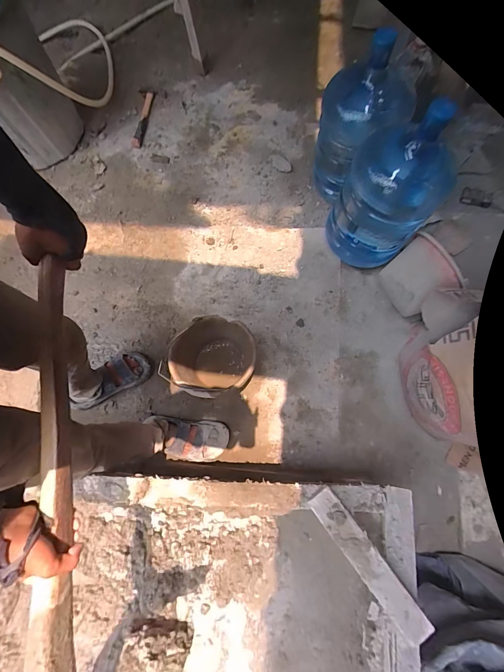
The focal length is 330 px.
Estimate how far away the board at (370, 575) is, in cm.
58.1
